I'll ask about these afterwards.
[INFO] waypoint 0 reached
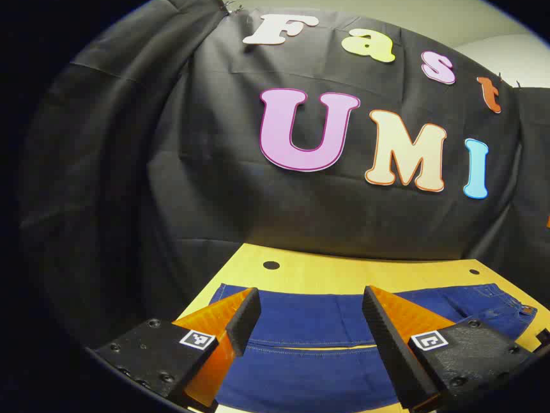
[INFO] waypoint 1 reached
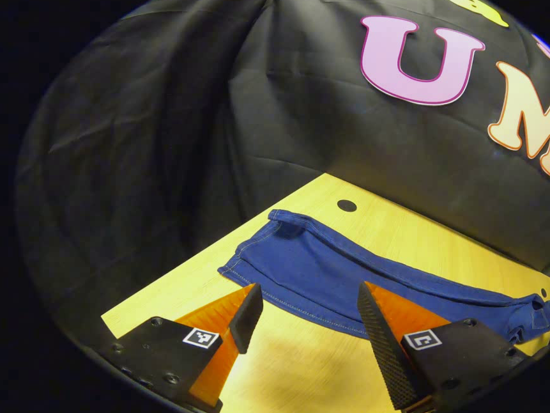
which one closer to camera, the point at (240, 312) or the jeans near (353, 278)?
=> the point at (240, 312)
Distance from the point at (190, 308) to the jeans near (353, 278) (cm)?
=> 27.7 cm
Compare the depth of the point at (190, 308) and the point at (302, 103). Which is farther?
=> the point at (302, 103)
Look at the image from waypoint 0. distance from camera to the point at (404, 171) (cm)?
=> 57.8 cm
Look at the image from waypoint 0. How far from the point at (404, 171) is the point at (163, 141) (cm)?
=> 89.4 cm
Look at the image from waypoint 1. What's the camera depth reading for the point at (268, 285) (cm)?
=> 30.6 cm
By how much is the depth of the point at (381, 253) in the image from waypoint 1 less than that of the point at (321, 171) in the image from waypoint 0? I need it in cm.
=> 25.1 cm
